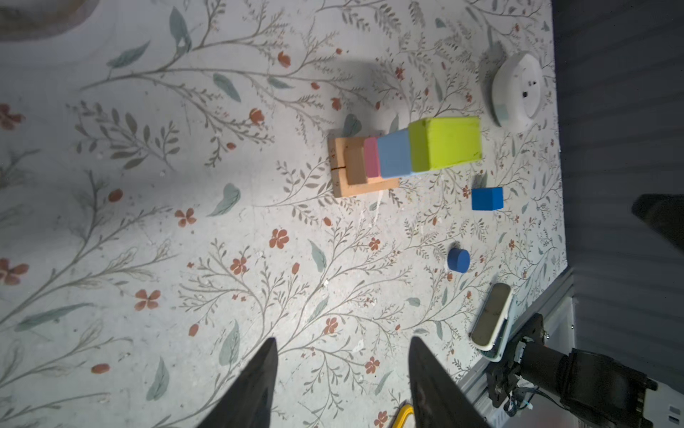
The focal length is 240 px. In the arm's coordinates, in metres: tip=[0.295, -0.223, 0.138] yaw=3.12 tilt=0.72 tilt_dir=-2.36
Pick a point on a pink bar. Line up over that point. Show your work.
Pink bar: at (371, 158)
Spot straight below the gripper: (262, 285)
Offset right in the image ≈ 0.068 m
Offset up in the image ≈ 0.094 m
Image right, in the arm's axes = (cos(yaw), sin(yaw)) = (cos(3.12), sin(3.12)) = (-1.000, 0.022)
Image up, in the arm's axes = (-sin(yaw), cos(yaw)) = (-0.022, -1.000)
Move = offset right · image right + offset up · image up = 0.068 · (-1.000, 0.022) + 0.094 · (-0.022, -1.000) = (-0.070, -0.093) m
Goal = tip + move = (0.295, -0.223) + (-0.070, -0.093) = (0.225, -0.316) m
Length of the move = √((-0.070)² + (-0.093)²) = 0.116 m
Lined up before moving (within 0.02 m)? 0.116 ≥ 0.02, so no
